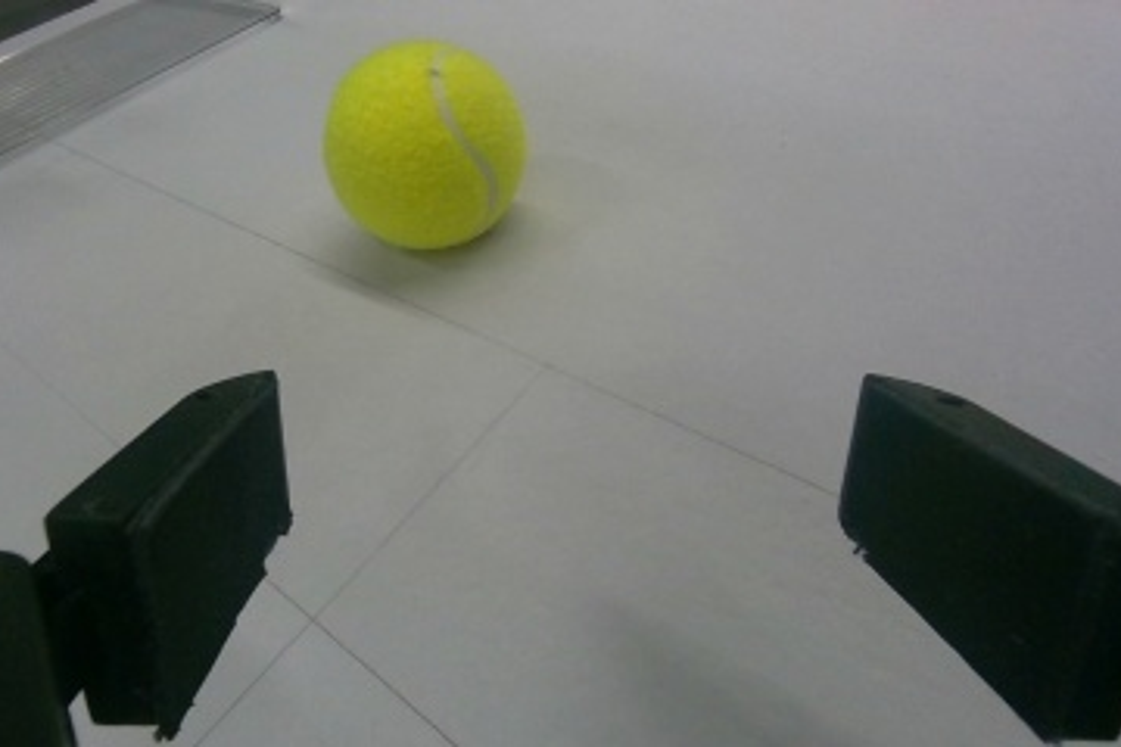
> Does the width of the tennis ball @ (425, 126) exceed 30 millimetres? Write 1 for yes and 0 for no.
1
